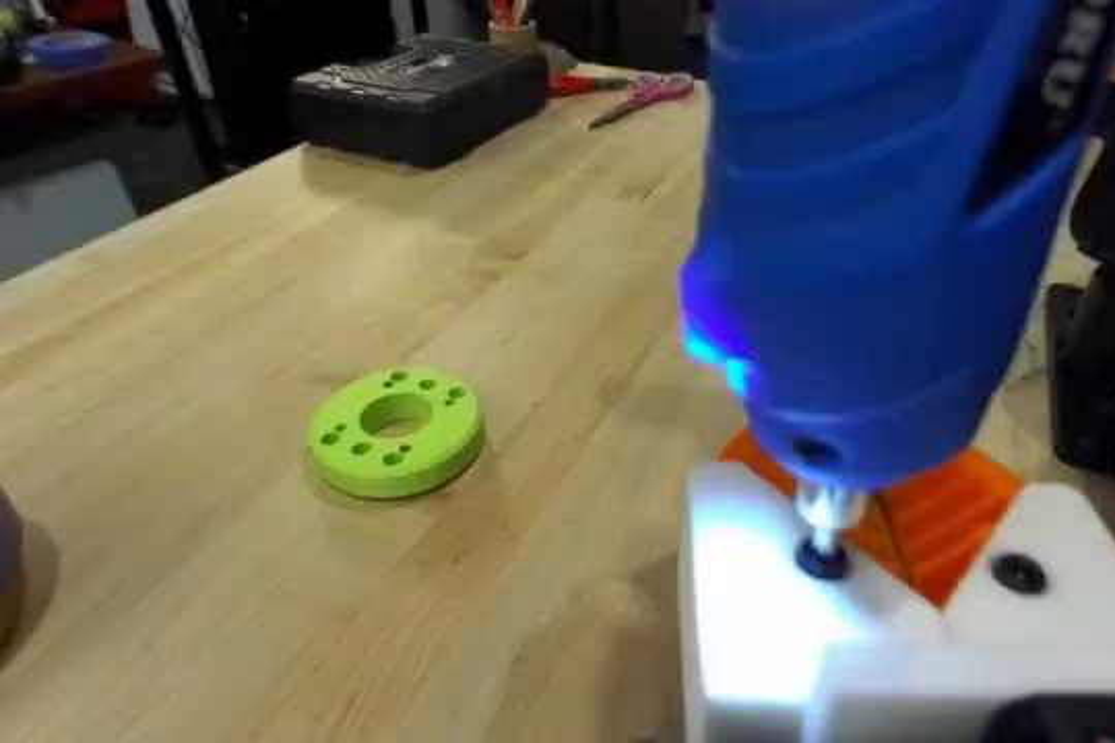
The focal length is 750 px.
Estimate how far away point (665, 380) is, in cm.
46.4
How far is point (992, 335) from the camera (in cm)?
11.4
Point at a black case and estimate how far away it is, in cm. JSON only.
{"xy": [424, 93], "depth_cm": 70.5}
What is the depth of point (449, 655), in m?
0.312
